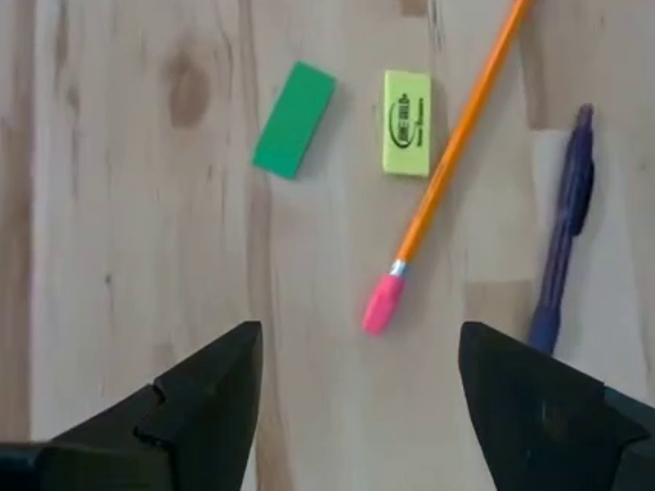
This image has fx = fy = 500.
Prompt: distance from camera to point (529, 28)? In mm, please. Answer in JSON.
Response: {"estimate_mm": 242}

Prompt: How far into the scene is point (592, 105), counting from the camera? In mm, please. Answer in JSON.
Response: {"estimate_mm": 238}

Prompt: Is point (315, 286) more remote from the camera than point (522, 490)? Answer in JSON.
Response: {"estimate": true}

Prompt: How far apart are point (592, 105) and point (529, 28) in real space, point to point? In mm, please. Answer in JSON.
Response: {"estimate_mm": 48}

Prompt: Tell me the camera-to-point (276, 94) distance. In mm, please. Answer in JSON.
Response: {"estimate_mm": 225}

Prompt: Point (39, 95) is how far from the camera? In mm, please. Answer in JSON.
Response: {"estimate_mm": 214}

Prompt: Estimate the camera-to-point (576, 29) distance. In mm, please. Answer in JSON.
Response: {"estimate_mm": 244}

